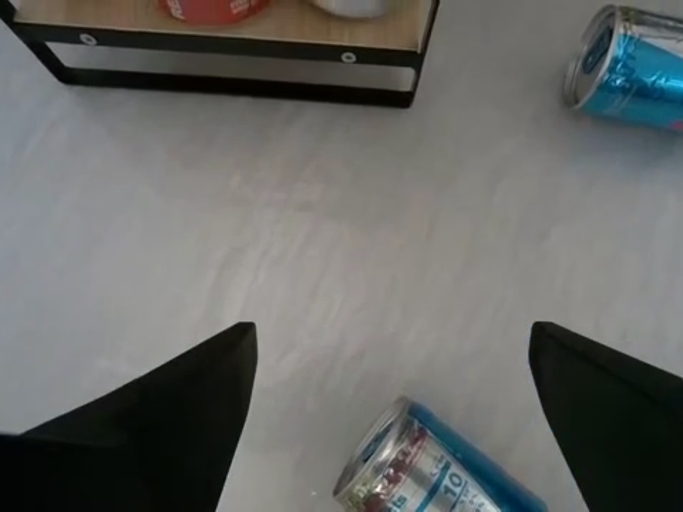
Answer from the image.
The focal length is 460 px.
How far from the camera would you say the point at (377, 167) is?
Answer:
0.254 meters
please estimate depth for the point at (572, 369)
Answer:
0.087 meters
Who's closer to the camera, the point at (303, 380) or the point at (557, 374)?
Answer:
The point at (557, 374)
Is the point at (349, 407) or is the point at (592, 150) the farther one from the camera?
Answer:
The point at (592, 150)
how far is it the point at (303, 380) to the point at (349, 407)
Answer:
0.026 meters
